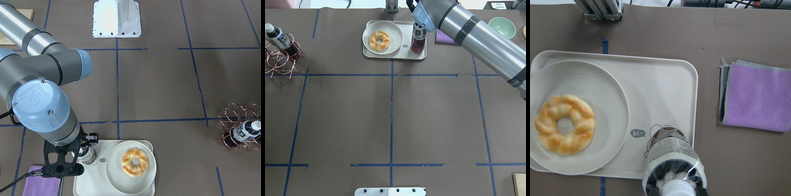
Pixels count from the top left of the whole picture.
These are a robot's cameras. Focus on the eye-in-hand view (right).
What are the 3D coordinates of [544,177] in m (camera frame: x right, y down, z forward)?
(-0.220, 0.151, 0.353)

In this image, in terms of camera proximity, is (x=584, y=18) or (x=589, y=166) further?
(x=584, y=18)

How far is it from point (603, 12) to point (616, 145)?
0.772 ft

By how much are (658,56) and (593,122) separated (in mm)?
168

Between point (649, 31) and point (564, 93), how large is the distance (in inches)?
7.76

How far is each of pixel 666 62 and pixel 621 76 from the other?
9.0cm

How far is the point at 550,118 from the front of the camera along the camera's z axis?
32.6 cm

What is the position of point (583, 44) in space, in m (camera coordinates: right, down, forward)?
(-0.147, -0.100, 0.357)

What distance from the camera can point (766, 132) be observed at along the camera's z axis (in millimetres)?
358

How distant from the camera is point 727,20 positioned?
361 millimetres

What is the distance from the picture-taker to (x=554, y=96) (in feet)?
1.07

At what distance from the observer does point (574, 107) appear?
1.056 ft

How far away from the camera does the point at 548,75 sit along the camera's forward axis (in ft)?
1.10

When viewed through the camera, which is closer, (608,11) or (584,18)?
(608,11)

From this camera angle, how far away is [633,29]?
1.175 ft

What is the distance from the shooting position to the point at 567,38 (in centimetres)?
35.7

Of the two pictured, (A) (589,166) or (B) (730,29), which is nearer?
(A) (589,166)

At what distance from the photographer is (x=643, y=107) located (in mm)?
355

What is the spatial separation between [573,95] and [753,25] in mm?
360

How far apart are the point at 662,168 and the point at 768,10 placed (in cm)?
36.0

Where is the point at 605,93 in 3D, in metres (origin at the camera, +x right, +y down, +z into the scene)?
(-0.103, -0.007, 0.348)
